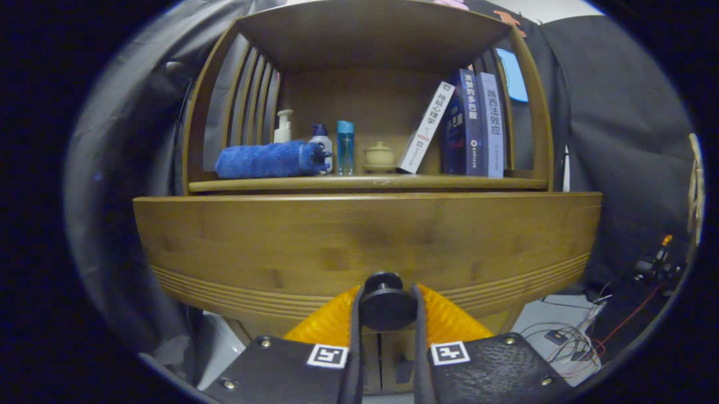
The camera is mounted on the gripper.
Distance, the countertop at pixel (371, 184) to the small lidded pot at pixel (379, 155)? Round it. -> 25 cm.
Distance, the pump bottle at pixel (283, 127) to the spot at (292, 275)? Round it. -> 45 cm.
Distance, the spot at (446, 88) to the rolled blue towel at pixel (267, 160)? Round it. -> 39 cm.
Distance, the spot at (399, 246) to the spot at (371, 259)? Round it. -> 2 cm.
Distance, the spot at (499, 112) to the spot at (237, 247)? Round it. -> 47 cm.
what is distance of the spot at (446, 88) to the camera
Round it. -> 39 cm.
